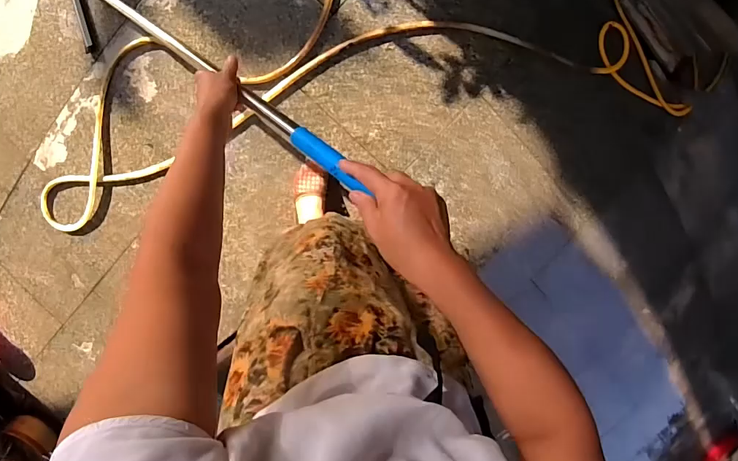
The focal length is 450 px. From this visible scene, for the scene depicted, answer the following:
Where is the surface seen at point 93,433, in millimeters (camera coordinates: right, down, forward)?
(-140, 122, 196)

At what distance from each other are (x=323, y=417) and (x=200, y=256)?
7.29 inches

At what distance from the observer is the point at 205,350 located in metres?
0.32

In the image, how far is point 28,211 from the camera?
1229 millimetres

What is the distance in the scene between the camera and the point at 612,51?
1.23m

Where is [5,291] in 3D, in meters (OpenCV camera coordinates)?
(-1.388, 0.324, 1.335)

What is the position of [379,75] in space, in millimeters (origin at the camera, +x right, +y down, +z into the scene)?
(36, -426, 1201)

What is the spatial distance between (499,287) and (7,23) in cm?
191.5

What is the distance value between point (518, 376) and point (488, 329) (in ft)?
0.18

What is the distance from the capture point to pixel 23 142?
114.7 centimetres

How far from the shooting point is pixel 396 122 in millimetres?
1266

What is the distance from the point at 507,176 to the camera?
136.6 cm

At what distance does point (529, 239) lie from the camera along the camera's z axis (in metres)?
1.47

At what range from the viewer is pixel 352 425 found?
305 millimetres

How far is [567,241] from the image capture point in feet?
4.91
